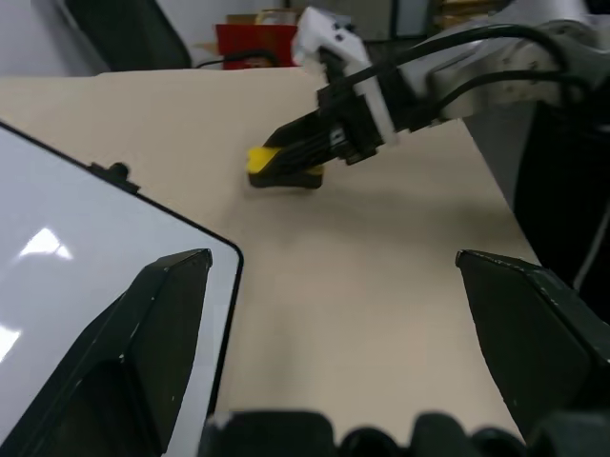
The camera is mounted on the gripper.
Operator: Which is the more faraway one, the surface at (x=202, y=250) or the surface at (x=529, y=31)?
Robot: the surface at (x=529, y=31)
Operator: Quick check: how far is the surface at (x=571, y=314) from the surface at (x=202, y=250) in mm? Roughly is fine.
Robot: approximately 81 millimeters
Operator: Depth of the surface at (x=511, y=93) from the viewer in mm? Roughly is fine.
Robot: approximately 255 millimeters
